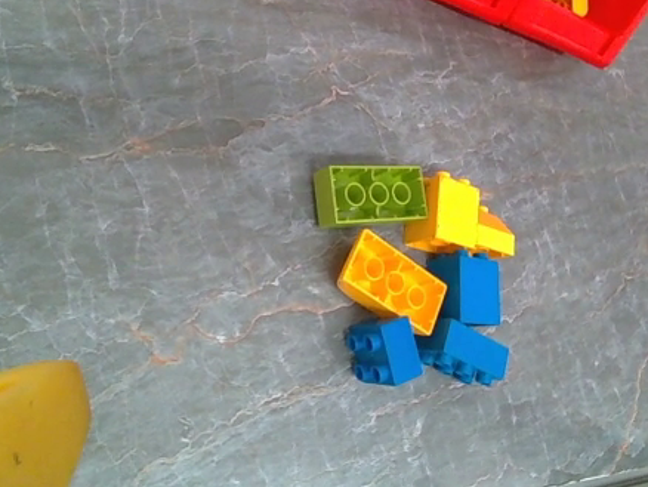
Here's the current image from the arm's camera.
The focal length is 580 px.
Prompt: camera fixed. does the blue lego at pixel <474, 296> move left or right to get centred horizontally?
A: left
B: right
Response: A: left

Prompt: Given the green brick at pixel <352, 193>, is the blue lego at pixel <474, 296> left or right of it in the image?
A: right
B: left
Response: A: right

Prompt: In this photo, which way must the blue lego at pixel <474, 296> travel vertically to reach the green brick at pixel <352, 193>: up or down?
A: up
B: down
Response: A: up

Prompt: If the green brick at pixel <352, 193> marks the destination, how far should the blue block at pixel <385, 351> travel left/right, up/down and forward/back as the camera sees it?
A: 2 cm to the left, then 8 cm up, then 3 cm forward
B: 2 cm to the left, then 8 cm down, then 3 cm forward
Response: A: 2 cm to the left, then 8 cm up, then 3 cm forward

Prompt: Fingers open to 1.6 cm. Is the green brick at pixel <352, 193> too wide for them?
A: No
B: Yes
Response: B: Yes

